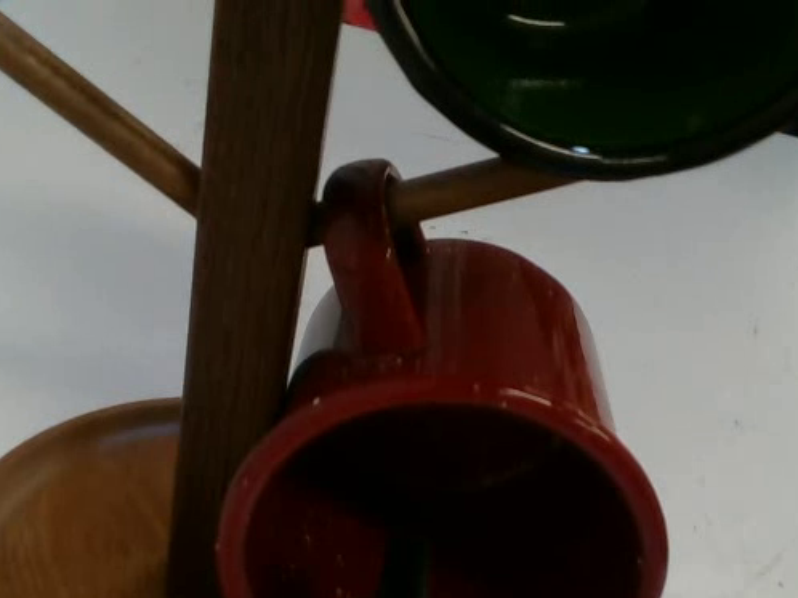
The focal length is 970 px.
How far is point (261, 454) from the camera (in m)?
0.21
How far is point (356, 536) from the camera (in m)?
0.28
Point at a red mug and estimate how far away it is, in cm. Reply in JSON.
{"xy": [487, 468], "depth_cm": 29.8}
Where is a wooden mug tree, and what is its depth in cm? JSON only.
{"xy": [82, 573], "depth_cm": 28.2}
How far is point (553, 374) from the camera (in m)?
0.21
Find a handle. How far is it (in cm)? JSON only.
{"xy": [382, 321], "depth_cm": 20.8}
